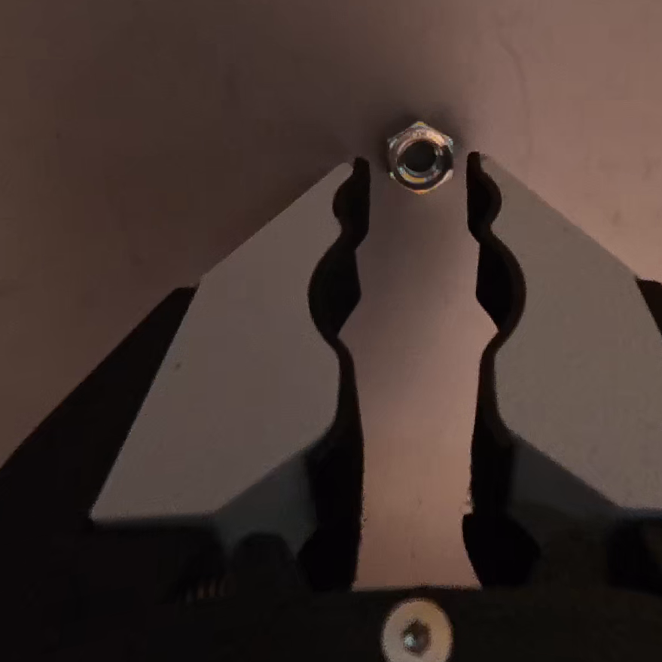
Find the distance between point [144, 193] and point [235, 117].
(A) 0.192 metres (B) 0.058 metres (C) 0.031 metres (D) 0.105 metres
(C)
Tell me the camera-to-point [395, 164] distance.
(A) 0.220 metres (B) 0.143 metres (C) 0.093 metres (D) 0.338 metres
(B)
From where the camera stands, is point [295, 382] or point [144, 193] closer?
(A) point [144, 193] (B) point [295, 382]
(B)
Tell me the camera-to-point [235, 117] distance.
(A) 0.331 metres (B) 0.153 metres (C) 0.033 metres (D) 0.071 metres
(B)
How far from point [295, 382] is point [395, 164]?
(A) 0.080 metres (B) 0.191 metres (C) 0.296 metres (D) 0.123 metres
(A)
